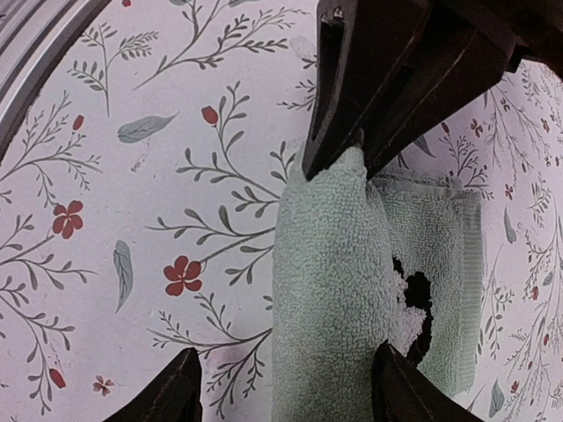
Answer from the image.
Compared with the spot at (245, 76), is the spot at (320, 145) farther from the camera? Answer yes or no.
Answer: No.
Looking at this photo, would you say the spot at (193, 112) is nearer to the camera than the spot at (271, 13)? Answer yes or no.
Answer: Yes.
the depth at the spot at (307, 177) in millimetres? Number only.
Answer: 113
